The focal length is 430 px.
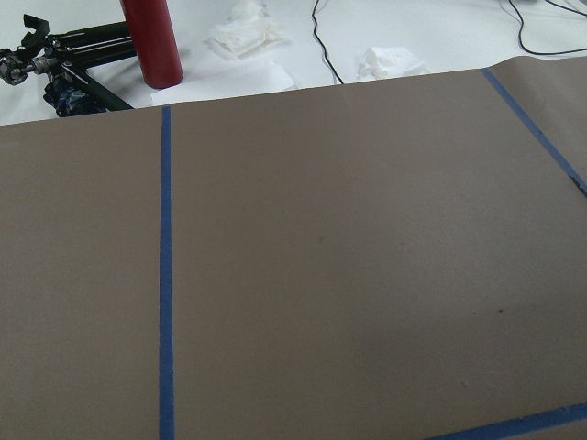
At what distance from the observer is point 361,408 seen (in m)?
0.29

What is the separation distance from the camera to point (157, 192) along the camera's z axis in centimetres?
41.7

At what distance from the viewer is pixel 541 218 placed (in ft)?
1.29

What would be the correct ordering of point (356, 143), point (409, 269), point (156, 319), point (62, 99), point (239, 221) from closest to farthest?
point (156, 319)
point (409, 269)
point (239, 221)
point (356, 143)
point (62, 99)

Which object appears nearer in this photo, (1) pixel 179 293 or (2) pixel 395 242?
(1) pixel 179 293

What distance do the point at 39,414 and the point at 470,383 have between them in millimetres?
299

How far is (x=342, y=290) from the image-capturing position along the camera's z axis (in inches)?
13.75

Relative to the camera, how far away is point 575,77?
532 mm

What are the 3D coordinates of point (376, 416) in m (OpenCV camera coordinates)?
(0.056, 0.132, 0.289)

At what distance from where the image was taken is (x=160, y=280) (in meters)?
0.36

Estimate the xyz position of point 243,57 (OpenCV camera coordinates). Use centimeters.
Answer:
(-8.9, -29.2, 75.5)

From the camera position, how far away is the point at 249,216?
39.8 cm

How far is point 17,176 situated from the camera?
1.417ft

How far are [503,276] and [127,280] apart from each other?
31.4 cm

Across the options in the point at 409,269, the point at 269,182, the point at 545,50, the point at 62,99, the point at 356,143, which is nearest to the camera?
the point at 409,269

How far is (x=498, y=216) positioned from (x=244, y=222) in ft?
0.77

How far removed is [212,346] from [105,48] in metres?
0.55

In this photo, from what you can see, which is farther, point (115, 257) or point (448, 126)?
point (448, 126)

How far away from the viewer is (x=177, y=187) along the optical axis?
0.42m

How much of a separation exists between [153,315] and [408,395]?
0.20m

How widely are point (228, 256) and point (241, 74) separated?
1.478 ft

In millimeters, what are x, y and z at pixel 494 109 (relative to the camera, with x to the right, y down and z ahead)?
(233, -131, 494)

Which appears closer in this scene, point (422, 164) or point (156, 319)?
point (156, 319)
